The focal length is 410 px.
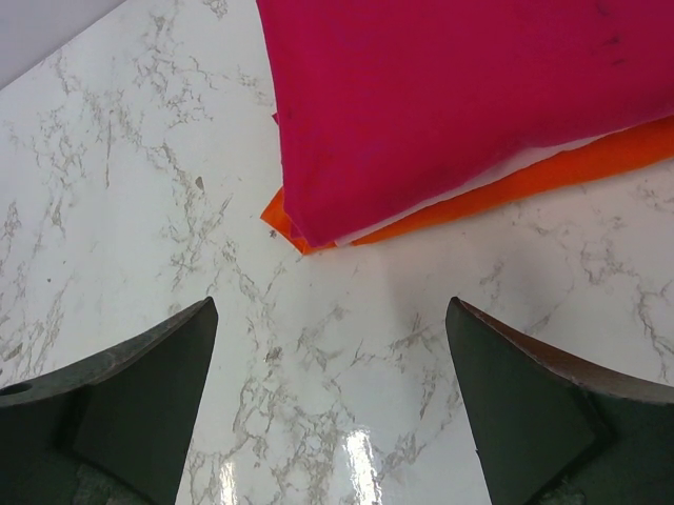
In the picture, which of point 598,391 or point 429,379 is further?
point 429,379

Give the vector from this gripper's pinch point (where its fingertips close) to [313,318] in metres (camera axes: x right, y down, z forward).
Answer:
(-0.012, 0.019, 0.106)

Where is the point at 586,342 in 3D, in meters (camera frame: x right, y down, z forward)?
(0.118, 0.042, 0.191)

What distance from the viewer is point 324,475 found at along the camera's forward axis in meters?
0.223

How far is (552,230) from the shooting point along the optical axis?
0.697 feet

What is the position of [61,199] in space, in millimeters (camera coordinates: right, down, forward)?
(-281, -56, 420)

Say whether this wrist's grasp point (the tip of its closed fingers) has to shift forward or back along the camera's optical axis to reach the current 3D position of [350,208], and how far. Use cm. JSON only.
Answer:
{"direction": "forward", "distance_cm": 4.6}

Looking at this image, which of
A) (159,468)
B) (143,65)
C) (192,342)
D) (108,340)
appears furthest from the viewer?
(143,65)

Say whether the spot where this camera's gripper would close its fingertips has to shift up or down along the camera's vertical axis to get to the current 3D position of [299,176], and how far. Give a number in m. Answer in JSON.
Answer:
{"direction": "up", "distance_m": 0.059}

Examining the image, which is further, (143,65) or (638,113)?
(143,65)

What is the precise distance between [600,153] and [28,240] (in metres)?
0.501

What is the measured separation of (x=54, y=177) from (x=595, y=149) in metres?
0.495

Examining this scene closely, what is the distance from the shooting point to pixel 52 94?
0.504 metres

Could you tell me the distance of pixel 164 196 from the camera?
1.154ft

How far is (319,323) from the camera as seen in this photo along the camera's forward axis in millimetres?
252

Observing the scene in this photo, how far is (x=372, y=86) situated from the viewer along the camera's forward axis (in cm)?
19.7

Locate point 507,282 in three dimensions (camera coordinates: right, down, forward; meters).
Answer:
(0.090, 0.015, 0.214)

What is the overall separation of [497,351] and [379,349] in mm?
131

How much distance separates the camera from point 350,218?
0.650 feet

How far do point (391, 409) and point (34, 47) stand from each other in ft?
2.092

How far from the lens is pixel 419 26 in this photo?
0.637 ft

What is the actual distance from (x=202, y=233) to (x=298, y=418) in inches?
6.29

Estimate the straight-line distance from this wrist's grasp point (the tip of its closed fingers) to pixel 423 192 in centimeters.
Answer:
7.1

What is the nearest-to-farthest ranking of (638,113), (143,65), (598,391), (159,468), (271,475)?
1. (598,391)
2. (159,468)
3. (638,113)
4. (271,475)
5. (143,65)

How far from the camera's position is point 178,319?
0.123m

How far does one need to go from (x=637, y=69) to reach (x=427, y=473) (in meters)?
0.193

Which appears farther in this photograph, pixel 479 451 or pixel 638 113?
pixel 638 113
